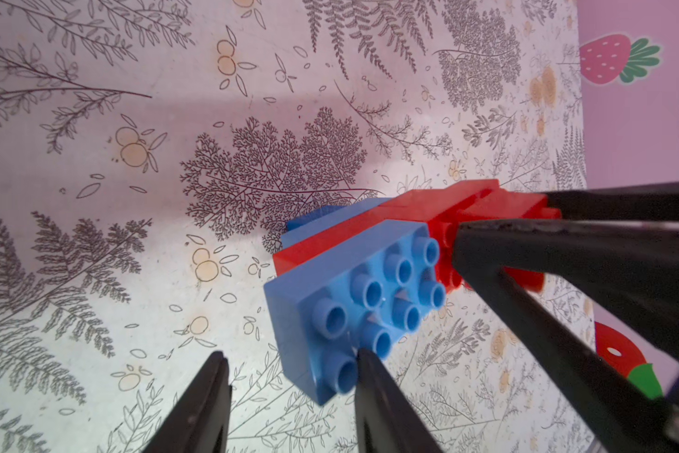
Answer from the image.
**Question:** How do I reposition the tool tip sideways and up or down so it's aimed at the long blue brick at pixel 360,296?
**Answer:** 1.8cm right, 2.3cm up

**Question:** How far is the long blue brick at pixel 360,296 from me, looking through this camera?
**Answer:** 8.7cm

